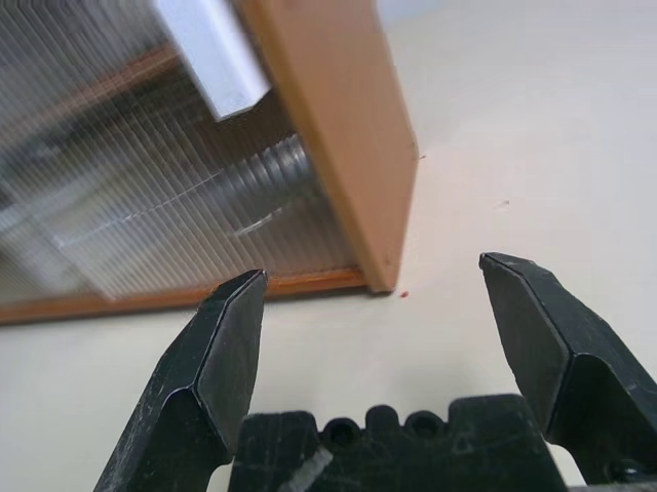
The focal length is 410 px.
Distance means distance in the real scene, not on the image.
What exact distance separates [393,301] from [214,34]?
5.70 inches

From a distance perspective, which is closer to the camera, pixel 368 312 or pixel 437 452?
pixel 437 452

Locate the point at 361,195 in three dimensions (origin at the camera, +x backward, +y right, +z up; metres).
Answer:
(-0.204, 0.017, 0.026)

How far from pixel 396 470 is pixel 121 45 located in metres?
0.206

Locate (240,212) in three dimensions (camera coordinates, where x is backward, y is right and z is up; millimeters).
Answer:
(-222, -48, 18)

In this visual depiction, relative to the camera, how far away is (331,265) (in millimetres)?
223

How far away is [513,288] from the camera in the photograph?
0.086 m

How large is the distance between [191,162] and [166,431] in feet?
0.568

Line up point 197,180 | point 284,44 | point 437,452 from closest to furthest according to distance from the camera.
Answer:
point 437,452, point 284,44, point 197,180

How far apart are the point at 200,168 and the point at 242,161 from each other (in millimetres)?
27

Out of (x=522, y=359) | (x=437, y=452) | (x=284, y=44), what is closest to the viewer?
(x=437, y=452)

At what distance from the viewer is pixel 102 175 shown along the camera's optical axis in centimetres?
23.3

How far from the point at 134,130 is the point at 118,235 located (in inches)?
3.32

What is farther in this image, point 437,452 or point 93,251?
point 93,251

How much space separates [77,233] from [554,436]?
297mm

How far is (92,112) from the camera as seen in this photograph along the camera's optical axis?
0.207 meters

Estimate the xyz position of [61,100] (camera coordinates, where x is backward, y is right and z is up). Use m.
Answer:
(-0.209, -0.142, 0.077)

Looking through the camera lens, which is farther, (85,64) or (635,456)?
(85,64)

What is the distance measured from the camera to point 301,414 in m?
0.063

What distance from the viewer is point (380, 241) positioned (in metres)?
0.216

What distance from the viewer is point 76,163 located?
23.3cm

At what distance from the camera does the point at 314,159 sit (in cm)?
18.0

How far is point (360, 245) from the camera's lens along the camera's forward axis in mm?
202
